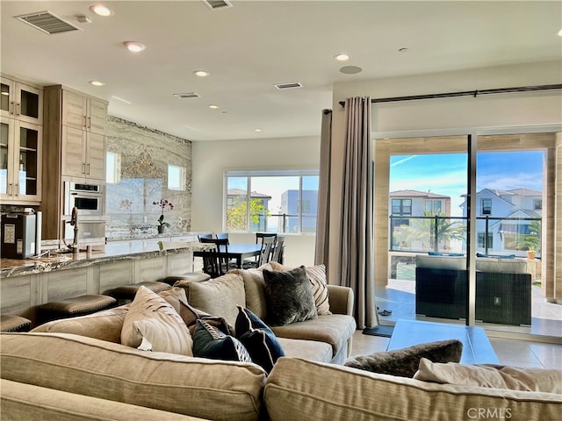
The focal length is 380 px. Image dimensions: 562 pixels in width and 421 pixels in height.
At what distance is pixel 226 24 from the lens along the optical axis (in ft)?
10.4

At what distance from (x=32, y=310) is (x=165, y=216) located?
537 centimetres

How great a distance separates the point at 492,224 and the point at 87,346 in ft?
14.9

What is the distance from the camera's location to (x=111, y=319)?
154 cm

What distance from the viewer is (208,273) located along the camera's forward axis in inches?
213

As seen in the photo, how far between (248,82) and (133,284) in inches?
107

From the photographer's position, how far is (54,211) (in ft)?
15.9

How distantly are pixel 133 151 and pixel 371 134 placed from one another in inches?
174

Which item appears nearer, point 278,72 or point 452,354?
point 452,354

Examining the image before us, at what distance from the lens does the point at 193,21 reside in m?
3.13

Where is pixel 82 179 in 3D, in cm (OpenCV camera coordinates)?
(-266, -42, 509)

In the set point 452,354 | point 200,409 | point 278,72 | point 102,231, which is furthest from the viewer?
point 102,231

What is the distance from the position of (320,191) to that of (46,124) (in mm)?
3611

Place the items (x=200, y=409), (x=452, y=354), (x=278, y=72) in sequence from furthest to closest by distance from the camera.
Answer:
(x=278, y=72), (x=452, y=354), (x=200, y=409)

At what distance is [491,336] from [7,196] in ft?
19.0

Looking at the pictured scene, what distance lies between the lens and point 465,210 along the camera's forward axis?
14.7ft

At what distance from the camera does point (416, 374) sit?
1016 millimetres

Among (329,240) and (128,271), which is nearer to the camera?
(128,271)

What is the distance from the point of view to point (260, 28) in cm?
324

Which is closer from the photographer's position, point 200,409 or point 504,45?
point 200,409

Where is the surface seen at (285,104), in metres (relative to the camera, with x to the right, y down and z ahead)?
(0.07, -1.55, 5.55)

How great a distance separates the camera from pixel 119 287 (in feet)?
10.3

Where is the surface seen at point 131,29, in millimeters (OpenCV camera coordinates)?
(-1289, -1561, 3273)
